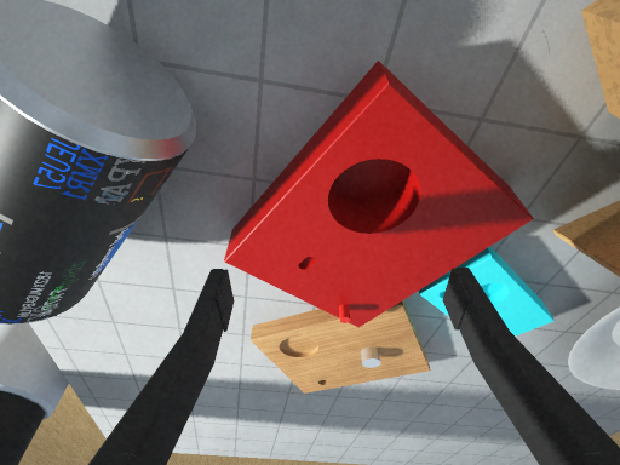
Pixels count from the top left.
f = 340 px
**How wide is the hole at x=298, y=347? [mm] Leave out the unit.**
30

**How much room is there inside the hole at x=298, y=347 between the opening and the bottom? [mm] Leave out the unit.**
4

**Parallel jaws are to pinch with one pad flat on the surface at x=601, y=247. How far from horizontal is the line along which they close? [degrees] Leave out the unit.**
40

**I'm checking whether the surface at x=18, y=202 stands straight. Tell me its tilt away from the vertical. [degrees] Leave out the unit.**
88

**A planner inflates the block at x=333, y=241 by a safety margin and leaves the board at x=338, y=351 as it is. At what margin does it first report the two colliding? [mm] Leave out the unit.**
5

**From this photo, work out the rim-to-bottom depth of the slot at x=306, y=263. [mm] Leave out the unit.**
3

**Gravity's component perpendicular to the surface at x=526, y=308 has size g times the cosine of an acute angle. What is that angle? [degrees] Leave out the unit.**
0

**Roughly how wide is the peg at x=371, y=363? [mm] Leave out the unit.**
14

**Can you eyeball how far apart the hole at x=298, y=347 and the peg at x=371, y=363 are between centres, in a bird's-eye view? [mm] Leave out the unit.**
55

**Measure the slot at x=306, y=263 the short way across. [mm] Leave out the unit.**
6

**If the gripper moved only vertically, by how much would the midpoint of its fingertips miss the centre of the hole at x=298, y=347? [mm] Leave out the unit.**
133

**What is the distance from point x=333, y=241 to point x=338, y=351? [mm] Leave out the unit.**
129

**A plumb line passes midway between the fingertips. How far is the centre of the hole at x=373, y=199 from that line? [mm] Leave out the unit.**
23

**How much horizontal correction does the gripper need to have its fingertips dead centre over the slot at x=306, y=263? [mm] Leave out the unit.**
28

